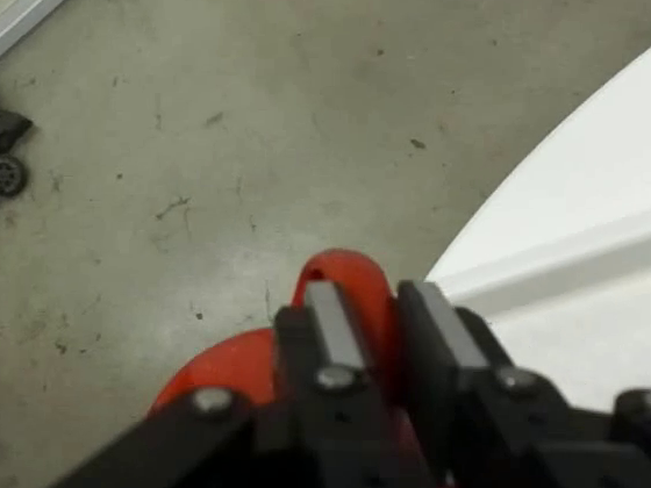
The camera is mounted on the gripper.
Q: What's the range from the camera to point 91,63, in centimeters? Round it. Say it as you would aloud.
A: one hundred eighty-three centimetres
Q: Length of the straight line joining point 91,63 and point 527,79, in centimeters? Round it. Say it as you would aloud.
A: ninety-five centimetres
Q: Next: point 527,79 or point 644,469, which is closer to the camera?
A: point 644,469
Q: Is point 245,102 at less than 120 centimetres from the camera?
A: no
